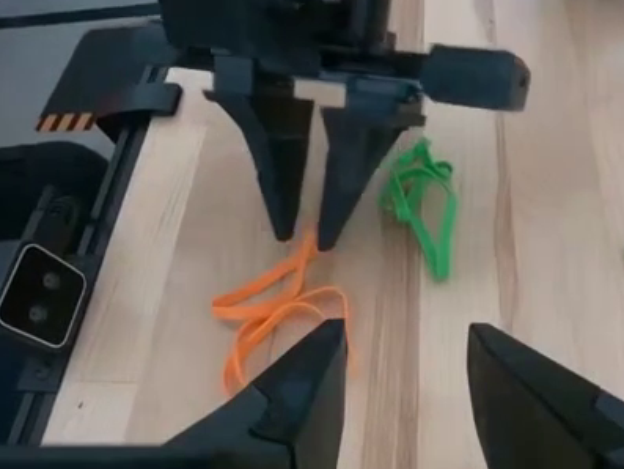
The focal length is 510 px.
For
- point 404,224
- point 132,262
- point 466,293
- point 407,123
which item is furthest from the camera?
point 132,262

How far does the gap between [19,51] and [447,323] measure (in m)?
2.119

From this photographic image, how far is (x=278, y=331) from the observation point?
257 millimetres

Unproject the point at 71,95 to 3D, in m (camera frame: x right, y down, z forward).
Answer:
(-0.759, -0.441, 1.713)

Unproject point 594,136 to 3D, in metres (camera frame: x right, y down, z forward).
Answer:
(0.156, -0.054, 0.267)

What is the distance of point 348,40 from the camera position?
20.9 centimetres

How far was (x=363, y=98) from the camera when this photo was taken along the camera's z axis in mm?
208

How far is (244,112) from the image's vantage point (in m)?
0.236

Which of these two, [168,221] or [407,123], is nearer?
[407,123]

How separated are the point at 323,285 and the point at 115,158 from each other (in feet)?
0.576

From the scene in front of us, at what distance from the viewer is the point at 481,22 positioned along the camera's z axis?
0.332 metres

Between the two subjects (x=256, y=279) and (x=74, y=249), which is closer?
(x=256, y=279)

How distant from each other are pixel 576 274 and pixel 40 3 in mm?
2326

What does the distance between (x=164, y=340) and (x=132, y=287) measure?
41 mm

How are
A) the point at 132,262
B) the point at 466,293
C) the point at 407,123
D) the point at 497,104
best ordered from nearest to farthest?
the point at 497,104
the point at 407,123
the point at 466,293
the point at 132,262

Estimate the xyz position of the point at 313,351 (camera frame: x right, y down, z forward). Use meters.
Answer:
(0.000, 0.020, 0.086)

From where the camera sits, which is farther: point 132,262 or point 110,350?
point 132,262

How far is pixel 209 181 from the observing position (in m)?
0.318

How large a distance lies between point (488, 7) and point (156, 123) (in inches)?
9.33

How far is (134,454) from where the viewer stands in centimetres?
3.5

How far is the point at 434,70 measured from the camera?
0.622 ft

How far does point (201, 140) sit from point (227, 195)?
5.1 cm

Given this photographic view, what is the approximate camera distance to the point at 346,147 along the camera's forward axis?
222mm
